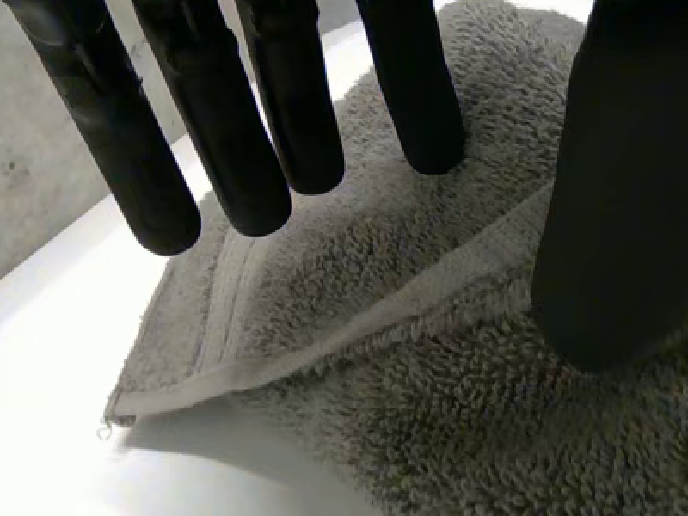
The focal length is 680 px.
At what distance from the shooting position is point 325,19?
3.357 feet

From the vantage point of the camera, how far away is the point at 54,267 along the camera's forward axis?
0.584 meters

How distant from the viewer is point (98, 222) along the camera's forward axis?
64.6cm

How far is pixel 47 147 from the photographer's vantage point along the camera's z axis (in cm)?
70.6

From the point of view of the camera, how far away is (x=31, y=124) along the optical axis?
69.7 centimetres

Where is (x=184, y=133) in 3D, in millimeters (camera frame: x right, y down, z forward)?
(-188, -148, 819)

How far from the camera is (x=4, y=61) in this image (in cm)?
68.4

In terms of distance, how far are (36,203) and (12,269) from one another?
7.1cm

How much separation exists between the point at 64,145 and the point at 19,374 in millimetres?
392

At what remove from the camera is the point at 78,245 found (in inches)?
24.06

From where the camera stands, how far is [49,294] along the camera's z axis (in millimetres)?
513

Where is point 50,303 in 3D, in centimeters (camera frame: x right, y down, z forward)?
(-20.6, 3.3, 48.5)

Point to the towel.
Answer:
(602, 477)
